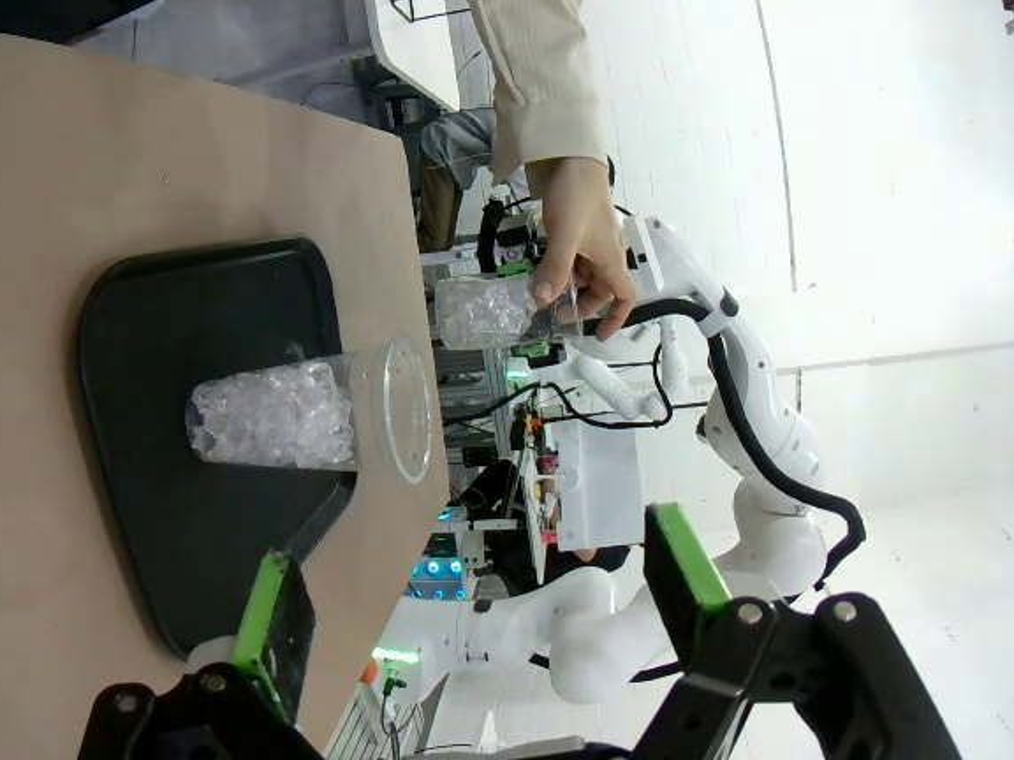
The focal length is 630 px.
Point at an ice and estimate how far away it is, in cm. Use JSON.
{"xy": [279, 416], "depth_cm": 36.6}
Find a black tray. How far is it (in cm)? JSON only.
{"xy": [173, 321], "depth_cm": 38.3}
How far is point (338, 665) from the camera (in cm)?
60.5
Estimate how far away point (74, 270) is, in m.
0.301
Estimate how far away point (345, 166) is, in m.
0.691
